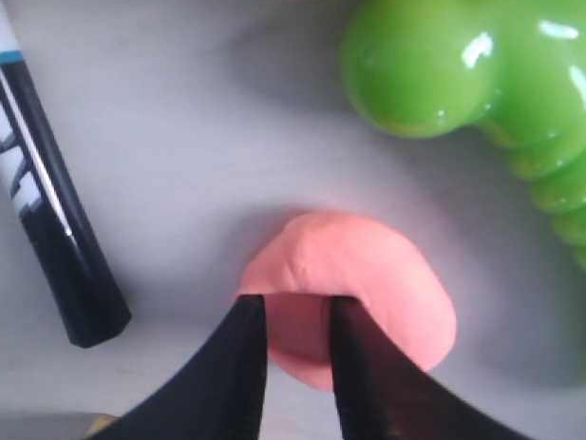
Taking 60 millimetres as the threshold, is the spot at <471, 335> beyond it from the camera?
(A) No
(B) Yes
B
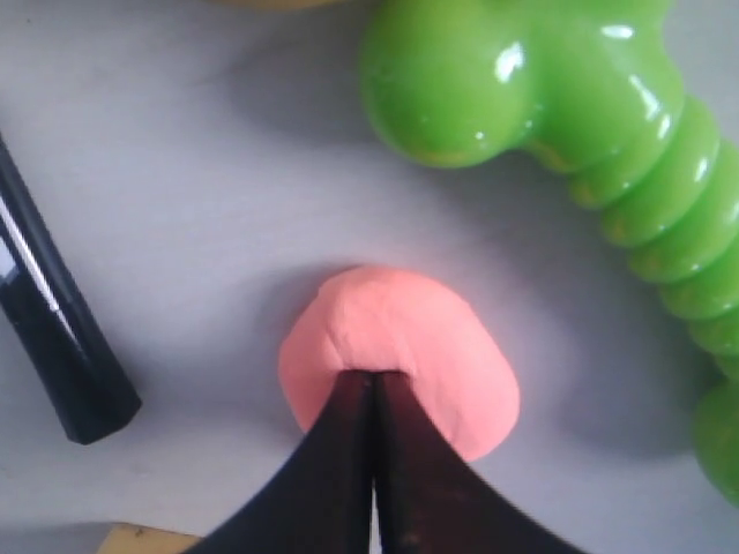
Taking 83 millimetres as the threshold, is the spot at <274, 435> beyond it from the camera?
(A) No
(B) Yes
B
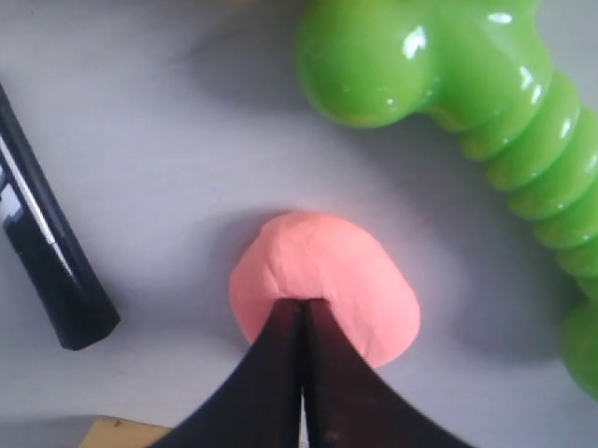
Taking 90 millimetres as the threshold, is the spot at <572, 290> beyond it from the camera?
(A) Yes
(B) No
A
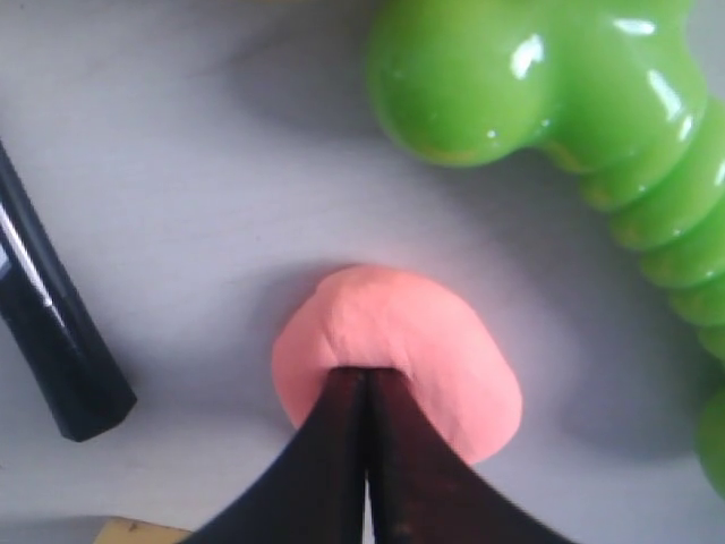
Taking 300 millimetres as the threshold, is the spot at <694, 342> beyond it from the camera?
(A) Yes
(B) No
B
